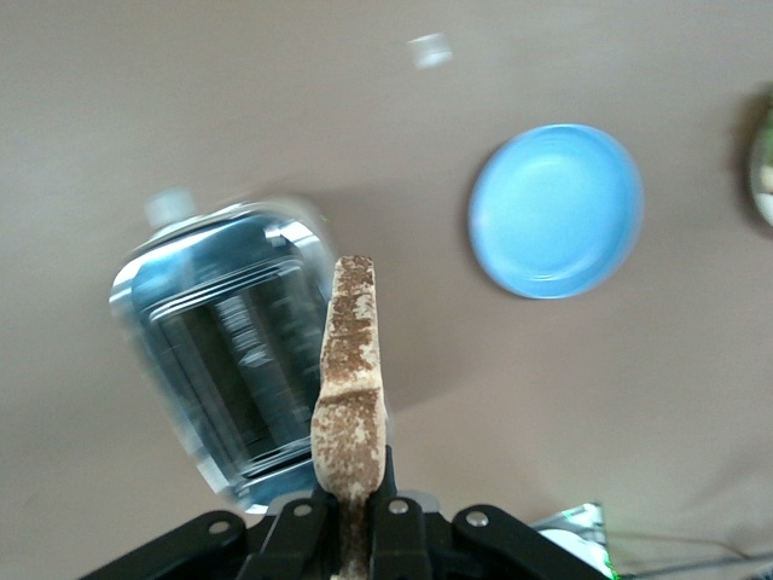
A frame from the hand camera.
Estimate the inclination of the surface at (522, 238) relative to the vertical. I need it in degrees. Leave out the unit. 89
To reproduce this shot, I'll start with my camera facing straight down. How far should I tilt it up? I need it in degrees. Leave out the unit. 17
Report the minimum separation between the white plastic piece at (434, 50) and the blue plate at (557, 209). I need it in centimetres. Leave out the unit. 10.6
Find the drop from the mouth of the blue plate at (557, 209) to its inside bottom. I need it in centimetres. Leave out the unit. 1.4
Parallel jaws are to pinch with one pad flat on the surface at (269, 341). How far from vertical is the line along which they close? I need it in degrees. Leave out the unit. 12
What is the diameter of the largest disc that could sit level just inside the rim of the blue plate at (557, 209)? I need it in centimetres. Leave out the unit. 18.9
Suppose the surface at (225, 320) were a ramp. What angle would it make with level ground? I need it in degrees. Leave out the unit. 9
